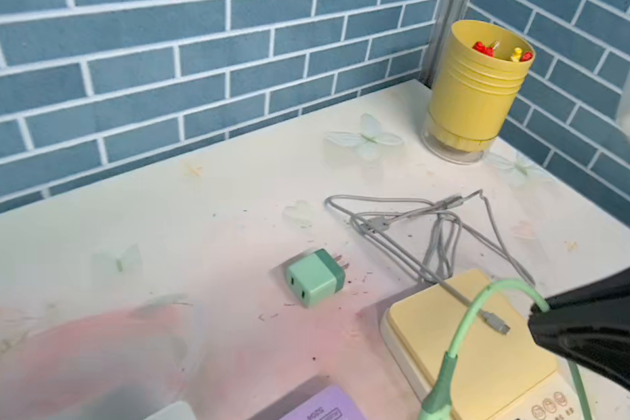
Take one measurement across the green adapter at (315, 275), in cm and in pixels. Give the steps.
Actual size ~ 4.9 cm
Edges: (293, 290), (337, 263)
Size in the image = sqrt((337 - 293)**2 + (290 - 263)**2) = 52 px
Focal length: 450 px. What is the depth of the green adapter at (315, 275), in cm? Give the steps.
Distance from the camera = focal length * actual size / size in the image = 450 * 4.9 / 52 = 42.4 cm
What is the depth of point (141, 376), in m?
0.370
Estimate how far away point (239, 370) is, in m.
0.392
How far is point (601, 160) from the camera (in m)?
0.711
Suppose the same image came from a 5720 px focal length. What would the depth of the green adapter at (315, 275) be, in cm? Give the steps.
Distance from the camera = focal length * actual size / size in the image = 5720 * 4.9 / 52 = 539.0 cm
